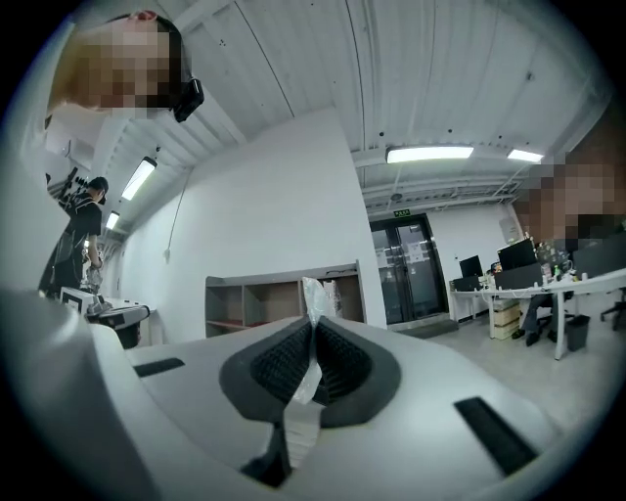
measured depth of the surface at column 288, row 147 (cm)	111.0
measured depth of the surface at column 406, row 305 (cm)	292.6
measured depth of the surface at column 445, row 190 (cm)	266.3
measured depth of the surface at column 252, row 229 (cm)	94.5
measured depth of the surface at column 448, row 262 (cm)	275.1
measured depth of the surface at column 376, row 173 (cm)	217.8
